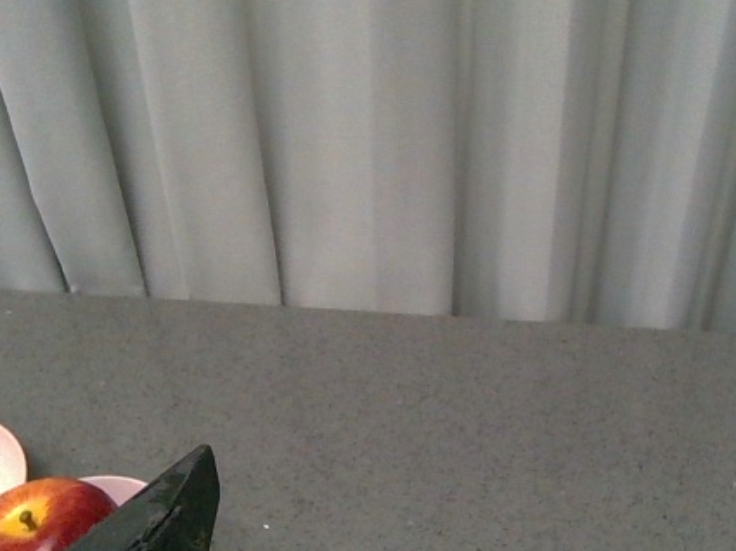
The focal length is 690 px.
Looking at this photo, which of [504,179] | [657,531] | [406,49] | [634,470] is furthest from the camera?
[504,179]

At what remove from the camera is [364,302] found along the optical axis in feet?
2.278

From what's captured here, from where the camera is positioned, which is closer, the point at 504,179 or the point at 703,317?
the point at 504,179

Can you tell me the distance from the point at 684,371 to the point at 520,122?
0.262m

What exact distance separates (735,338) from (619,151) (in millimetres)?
209

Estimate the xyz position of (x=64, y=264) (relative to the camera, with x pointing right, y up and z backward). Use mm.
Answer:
(-301, 10, -717)

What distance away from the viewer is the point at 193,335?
669mm

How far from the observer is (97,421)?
564mm

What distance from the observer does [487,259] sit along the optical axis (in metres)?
0.677

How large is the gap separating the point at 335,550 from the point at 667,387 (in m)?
0.315

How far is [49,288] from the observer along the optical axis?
752mm

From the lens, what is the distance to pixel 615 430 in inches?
20.41

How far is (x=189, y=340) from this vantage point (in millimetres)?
660

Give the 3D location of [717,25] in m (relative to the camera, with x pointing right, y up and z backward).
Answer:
(0.273, 0.196, -0.523)

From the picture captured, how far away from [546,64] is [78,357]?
0.484 meters

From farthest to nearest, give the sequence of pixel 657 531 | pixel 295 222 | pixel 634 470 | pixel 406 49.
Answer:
pixel 295 222
pixel 406 49
pixel 634 470
pixel 657 531

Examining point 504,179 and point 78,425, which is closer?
point 78,425

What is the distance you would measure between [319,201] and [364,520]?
30.5cm

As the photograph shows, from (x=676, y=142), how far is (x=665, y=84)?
0.051m

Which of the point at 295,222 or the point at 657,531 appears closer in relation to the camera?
the point at 657,531

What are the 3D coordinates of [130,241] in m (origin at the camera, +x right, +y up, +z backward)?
(-0.234, 0.033, -0.709)

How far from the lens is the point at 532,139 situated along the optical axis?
59.3cm

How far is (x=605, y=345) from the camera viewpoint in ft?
2.047
